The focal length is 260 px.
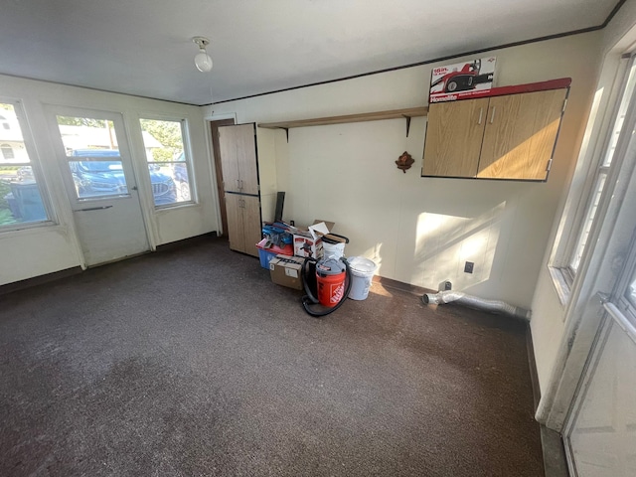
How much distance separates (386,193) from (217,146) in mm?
3442

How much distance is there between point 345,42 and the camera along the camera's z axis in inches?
80.8

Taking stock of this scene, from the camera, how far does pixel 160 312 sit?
2.65m

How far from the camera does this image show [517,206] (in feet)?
7.50

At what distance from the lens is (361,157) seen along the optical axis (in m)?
3.02

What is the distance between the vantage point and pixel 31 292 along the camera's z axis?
10.1 ft

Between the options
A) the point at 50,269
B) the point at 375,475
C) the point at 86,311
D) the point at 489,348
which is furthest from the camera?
the point at 50,269

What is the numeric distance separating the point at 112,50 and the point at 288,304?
2.78m

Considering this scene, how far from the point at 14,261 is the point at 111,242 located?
987 millimetres

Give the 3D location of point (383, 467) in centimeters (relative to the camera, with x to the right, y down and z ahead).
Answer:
(34, 119, 132)

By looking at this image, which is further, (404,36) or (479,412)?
(404,36)

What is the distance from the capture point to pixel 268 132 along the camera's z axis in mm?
3672

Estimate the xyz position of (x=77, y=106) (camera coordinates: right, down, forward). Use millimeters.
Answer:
(-3117, -1703, 3301)

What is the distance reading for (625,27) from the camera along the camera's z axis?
137cm

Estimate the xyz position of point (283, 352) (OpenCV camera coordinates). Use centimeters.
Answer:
(-28, 94, 211)

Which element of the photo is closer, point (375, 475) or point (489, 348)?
point (375, 475)

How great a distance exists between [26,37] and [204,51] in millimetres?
1249

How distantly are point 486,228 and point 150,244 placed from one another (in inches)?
189

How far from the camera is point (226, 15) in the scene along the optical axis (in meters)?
1.65

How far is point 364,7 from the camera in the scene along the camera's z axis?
1574mm

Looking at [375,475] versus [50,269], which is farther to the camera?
[50,269]

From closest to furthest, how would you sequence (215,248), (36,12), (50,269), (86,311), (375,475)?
1. (375,475)
2. (36,12)
3. (86,311)
4. (50,269)
5. (215,248)

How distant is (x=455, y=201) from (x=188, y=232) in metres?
4.41
